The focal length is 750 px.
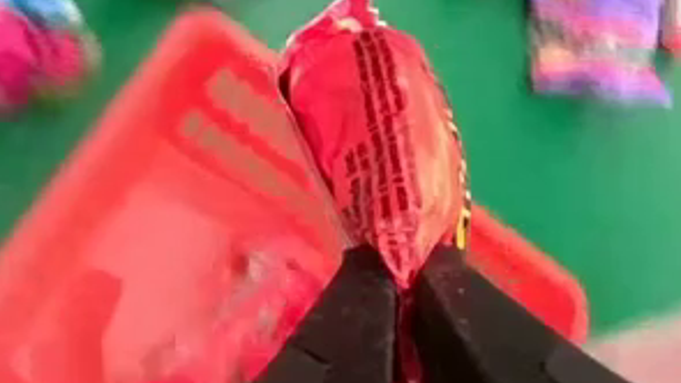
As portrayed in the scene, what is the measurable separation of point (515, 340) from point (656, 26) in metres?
0.329

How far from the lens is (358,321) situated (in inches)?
3.15

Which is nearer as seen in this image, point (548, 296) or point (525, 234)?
point (548, 296)

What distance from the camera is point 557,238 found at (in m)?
0.321

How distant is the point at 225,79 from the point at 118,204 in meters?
0.053

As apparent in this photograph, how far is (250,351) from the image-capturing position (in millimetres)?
218

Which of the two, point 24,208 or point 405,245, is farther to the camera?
point 24,208

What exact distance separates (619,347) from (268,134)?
147 millimetres

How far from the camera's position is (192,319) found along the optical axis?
0.227 metres

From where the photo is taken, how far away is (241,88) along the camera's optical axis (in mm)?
217

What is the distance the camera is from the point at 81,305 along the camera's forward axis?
0.714ft

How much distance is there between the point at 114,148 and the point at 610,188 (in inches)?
9.47

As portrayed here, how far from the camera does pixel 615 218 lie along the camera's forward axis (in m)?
0.341

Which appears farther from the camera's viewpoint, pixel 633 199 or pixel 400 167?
pixel 633 199

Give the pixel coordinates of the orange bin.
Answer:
(105, 296)

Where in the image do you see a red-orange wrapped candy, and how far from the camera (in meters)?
[375, 134], 0.112 meters

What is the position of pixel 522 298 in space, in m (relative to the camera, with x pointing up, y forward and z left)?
(-0.034, 0.240, -0.057)

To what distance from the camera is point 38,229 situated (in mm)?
166

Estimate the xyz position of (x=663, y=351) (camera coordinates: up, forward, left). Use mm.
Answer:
(-52, 249, -106)
